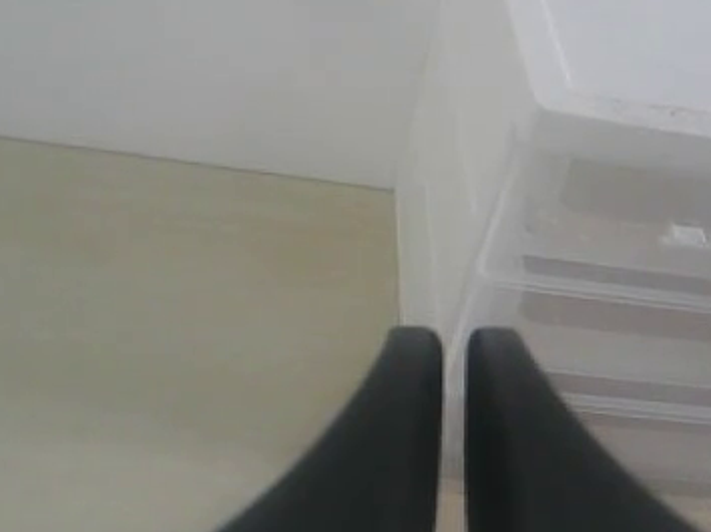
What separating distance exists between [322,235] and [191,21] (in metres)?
0.166

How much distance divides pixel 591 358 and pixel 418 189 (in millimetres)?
177

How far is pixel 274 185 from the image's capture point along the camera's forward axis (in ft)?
2.364

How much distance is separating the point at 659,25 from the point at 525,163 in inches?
4.65

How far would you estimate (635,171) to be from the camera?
409 millimetres

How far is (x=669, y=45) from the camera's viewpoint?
44.4 cm

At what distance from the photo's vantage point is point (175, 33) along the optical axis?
65.3cm

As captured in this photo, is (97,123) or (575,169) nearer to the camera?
(575,169)

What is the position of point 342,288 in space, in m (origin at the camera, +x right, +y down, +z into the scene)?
(-0.008, 0.014, 0.646)

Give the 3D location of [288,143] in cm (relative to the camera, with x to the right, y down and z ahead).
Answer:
(-4.8, -8.7, 70.7)

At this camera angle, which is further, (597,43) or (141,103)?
(141,103)

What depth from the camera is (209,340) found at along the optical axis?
23.55 inches

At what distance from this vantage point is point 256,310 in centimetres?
62.1

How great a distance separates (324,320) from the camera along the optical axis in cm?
62.2

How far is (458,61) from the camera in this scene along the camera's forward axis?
541 millimetres

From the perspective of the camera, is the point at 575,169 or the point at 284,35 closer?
the point at 575,169

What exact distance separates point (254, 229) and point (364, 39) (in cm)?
14.8

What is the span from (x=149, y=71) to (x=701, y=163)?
40.5 centimetres

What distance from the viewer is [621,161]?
39.2 cm

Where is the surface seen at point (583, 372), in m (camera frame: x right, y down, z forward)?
(0.114, 0.054, 0.495)

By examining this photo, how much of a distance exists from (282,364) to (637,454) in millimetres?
207
